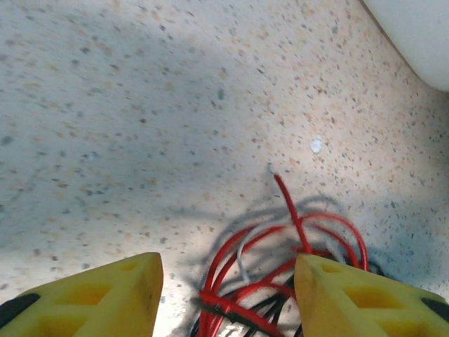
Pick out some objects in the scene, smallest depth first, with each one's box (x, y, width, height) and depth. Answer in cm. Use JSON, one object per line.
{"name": "red wire", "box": [197, 174, 171, 163], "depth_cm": 13.3}
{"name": "black wire", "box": [271, 310, 10, 15], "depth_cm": 14.8}
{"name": "white plastic object", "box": [363, 0, 86, 91], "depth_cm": 15.2}
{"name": "white plastic object", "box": [311, 136, 10, 18], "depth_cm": 15.9}
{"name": "white wire", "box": [236, 223, 110, 62], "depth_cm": 16.3}

